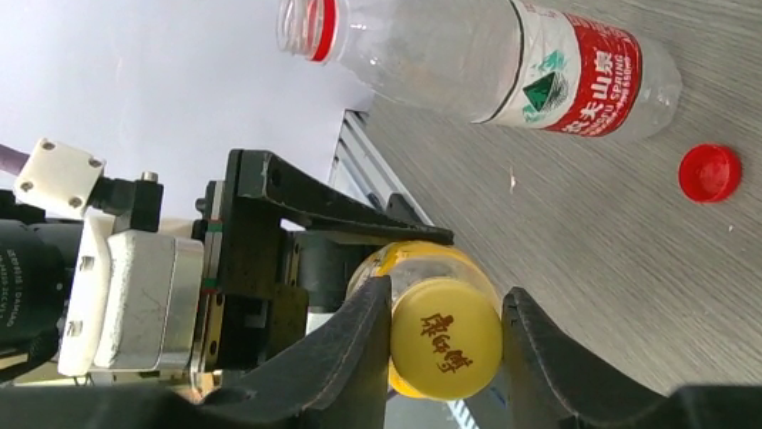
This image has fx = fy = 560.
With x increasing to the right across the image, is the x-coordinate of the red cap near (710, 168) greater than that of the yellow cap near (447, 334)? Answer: yes
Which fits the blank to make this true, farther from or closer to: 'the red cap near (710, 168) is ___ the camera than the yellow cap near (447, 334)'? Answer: farther from
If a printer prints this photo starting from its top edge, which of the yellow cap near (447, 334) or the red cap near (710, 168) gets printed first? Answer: the red cap
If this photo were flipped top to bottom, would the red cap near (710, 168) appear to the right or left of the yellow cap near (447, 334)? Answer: right
